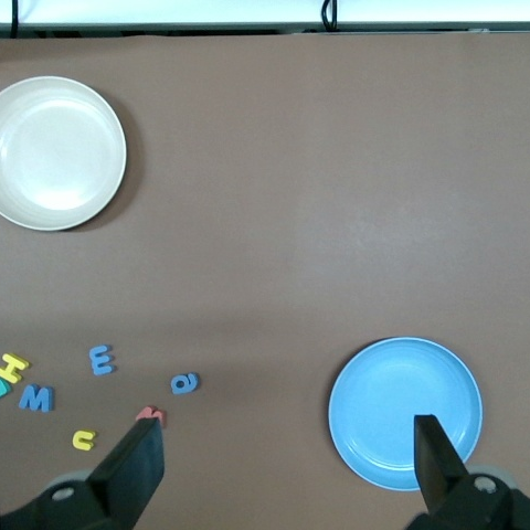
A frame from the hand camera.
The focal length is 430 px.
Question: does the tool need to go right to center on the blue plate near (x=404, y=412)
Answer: yep

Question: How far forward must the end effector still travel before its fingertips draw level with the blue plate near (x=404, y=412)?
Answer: 38.1 centimetres

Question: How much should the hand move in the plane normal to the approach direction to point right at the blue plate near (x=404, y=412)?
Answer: 13.0 centimetres right, then 17.8 centimetres down

